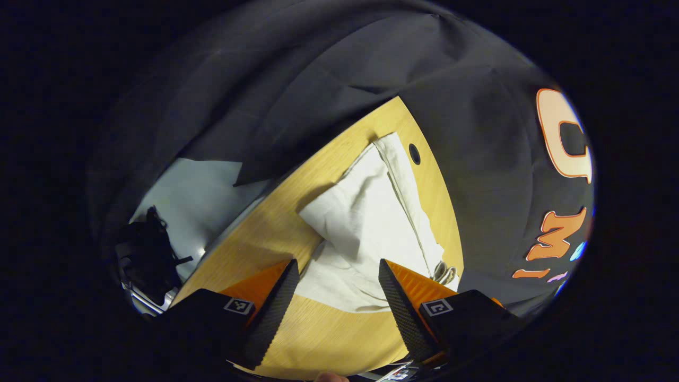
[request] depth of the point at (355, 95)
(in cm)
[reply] approximately 36.3 centimetres
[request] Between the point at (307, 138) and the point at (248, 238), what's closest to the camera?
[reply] the point at (248, 238)
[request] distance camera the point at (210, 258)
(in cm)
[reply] approximately 9.6 centimetres
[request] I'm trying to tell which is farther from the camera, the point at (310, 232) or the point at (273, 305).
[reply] the point at (310, 232)
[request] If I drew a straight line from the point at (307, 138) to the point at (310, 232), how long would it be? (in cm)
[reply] approximately 42.3 centimetres
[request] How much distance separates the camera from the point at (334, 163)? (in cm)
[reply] approximately 19.6 centimetres
